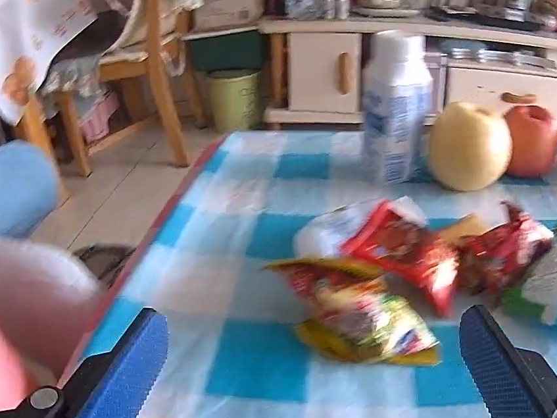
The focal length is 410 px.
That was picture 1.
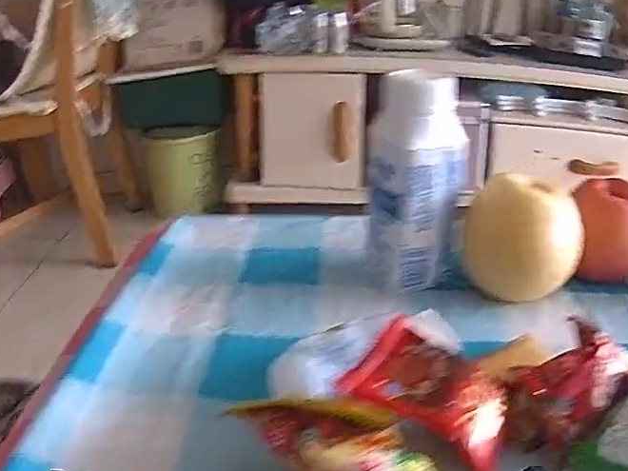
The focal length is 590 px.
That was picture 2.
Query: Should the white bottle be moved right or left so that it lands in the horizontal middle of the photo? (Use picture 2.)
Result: left
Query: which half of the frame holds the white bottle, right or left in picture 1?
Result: right
